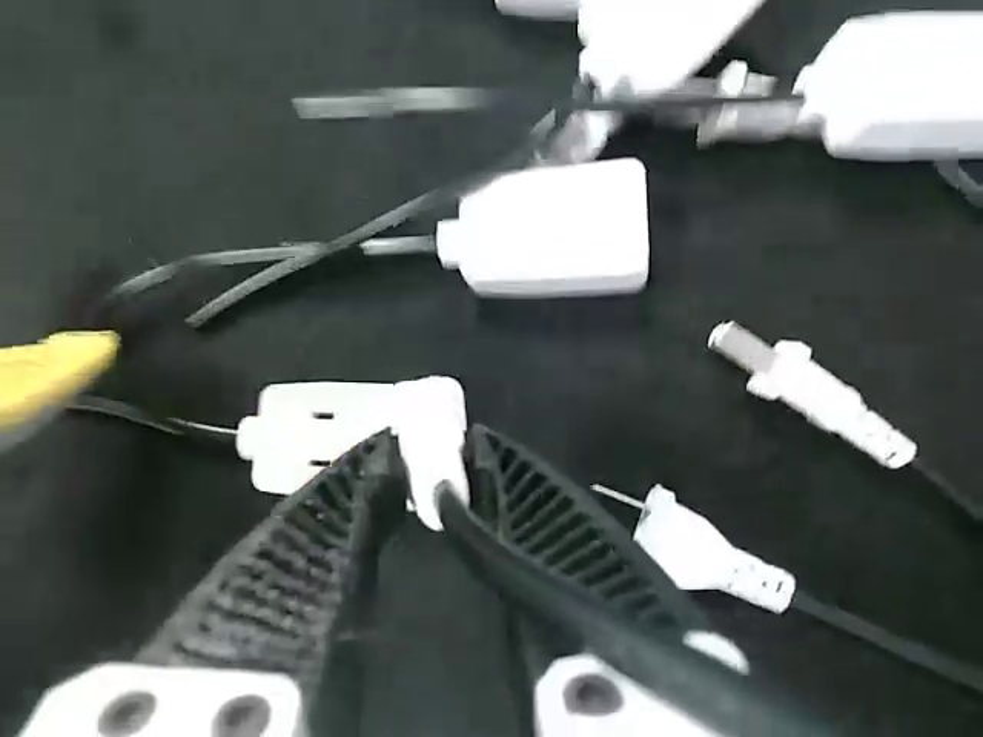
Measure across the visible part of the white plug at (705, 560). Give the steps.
Physical size ~ 3.9 cm
Opposite edges: (641, 516), (780, 611)
Size in pixels = sqrt((780 - 641)**2 + (611 - 516)**2) = 168 px
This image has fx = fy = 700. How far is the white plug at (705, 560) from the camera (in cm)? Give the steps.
Distance from the camera = focal length * physical size / size in pixels = 700 * 3.9 / 168 = 16.2 cm
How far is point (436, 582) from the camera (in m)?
0.185
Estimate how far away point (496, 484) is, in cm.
11.6
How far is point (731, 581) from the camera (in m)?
0.168
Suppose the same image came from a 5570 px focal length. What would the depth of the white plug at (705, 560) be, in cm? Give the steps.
Distance from the camera = focal length * physical size / size in pixels = 5570 * 3.9 / 168 = 129.3 cm
